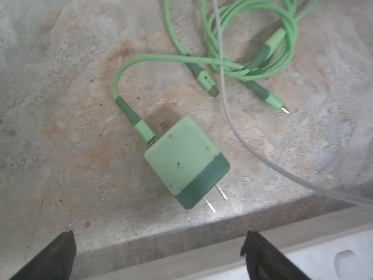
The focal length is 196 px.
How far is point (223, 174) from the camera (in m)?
0.128
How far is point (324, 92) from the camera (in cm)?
16.7
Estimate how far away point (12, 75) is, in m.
0.144
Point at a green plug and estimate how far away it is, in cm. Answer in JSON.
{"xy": [185, 162], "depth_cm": 12.7}
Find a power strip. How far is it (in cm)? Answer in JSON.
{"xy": [315, 261], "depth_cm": 12.5}
